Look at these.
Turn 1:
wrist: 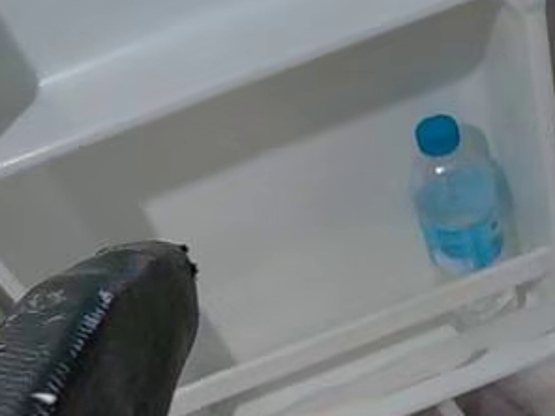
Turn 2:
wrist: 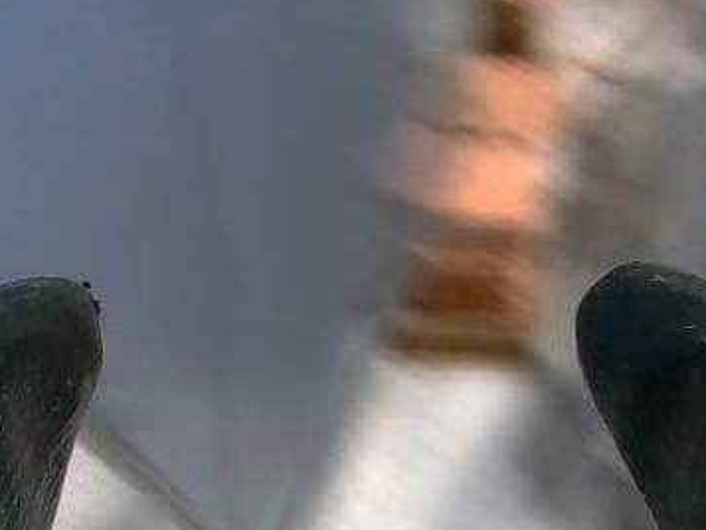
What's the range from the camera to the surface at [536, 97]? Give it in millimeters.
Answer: 851mm
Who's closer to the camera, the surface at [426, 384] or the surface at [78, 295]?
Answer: The surface at [78, 295]
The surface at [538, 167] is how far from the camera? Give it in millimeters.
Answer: 818mm
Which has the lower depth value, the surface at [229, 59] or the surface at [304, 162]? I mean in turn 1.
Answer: The surface at [229, 59]
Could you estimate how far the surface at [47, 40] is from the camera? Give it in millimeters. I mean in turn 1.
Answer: 460mm
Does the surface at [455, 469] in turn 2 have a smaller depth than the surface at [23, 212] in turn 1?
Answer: No
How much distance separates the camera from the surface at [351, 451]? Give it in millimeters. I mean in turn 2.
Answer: 820mm
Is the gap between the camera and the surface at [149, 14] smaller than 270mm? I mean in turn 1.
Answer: No
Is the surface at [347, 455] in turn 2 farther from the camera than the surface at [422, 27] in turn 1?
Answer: Yes
